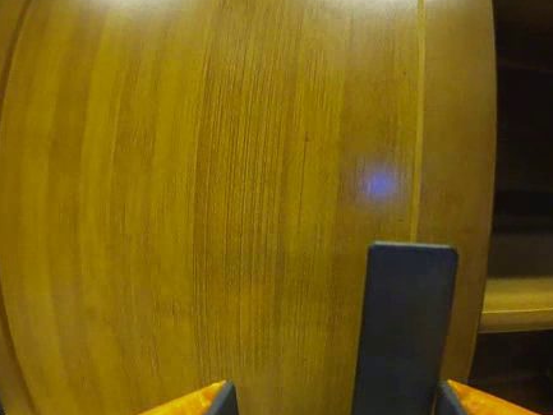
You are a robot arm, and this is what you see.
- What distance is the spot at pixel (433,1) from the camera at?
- 0.156 metres
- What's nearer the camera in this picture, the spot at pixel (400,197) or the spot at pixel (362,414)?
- the spot at pixel (362,414)
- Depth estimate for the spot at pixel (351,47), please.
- 0.165 metres
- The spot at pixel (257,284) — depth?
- 0.180 metres
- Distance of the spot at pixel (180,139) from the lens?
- 0.179 metres
